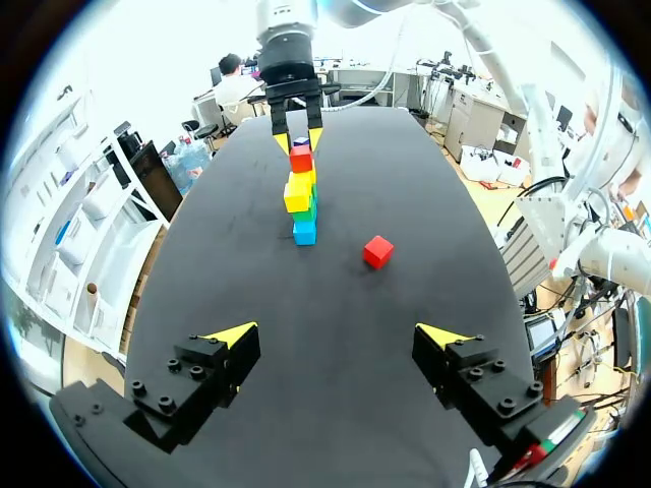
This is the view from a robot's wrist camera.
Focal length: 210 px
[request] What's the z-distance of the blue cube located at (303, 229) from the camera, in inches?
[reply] The blue cube located at (303, 229) sits about 12.5 in away.
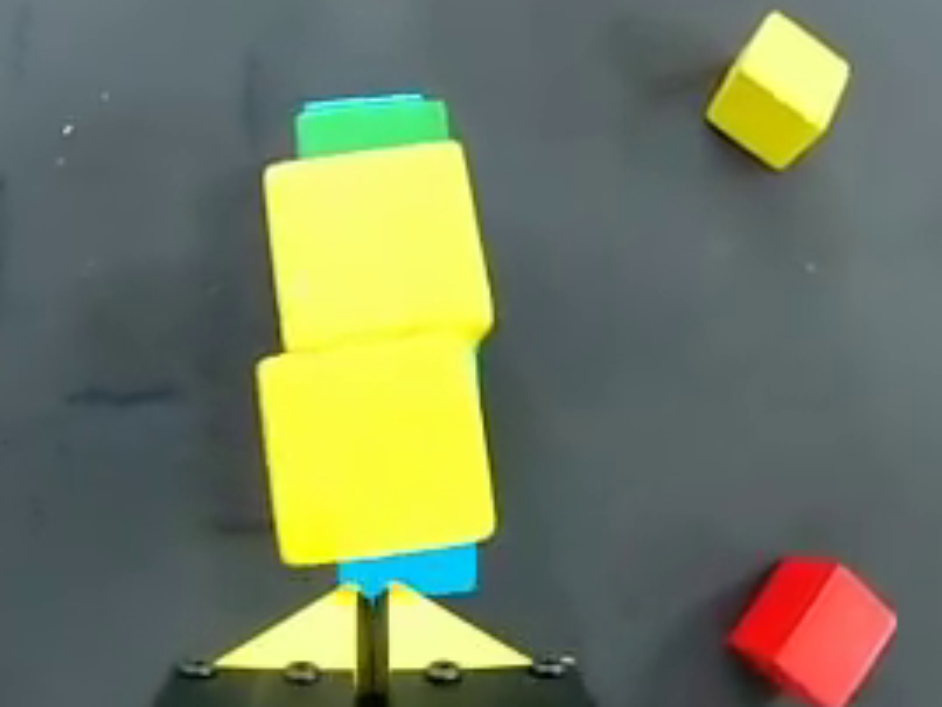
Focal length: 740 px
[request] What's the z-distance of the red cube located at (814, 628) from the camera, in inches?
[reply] The red cube located at (814, 628) sits about 5.9 in away.
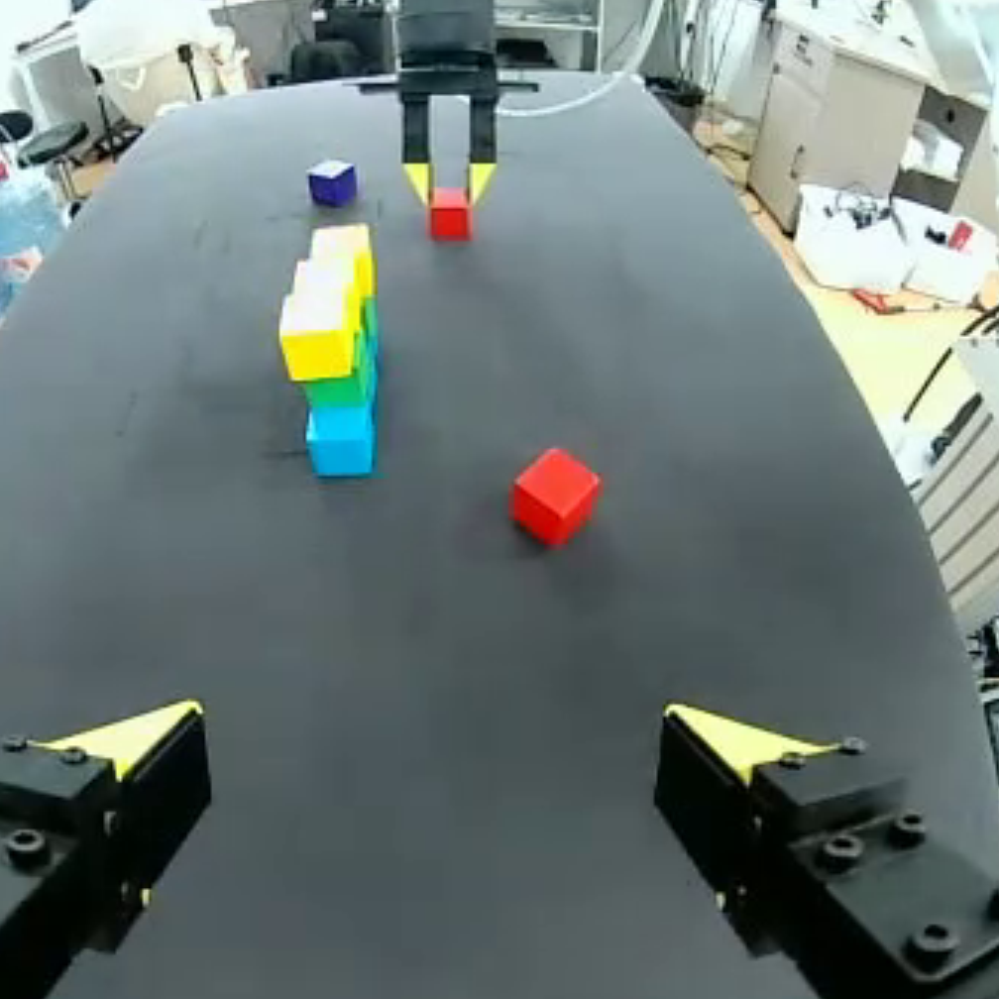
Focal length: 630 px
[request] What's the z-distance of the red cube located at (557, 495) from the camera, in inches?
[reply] The red cube located at (557, 495) sits about 11.5 in away.
